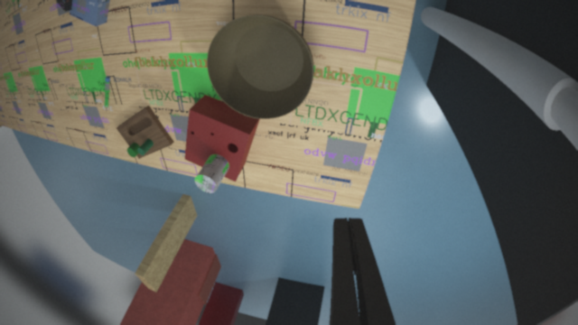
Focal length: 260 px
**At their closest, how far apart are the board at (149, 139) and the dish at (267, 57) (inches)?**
7

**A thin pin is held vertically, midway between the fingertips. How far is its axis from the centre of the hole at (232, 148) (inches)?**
8

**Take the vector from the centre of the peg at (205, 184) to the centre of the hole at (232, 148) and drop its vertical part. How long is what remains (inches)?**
2

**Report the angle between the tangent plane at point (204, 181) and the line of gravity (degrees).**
89

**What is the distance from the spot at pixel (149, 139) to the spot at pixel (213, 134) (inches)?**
7

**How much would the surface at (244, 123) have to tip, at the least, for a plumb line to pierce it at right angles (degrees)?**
90

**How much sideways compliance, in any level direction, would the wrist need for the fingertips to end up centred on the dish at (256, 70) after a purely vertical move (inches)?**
4

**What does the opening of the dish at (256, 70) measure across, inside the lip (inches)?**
5

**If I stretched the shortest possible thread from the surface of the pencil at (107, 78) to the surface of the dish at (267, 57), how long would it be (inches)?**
10

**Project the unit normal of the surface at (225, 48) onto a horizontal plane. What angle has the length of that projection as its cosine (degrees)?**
29

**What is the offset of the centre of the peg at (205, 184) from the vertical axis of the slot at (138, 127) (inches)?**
8

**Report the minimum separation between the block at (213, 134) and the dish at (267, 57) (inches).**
1

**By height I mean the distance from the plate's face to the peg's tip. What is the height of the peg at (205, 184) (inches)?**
2

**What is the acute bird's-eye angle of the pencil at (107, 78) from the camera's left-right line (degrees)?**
61

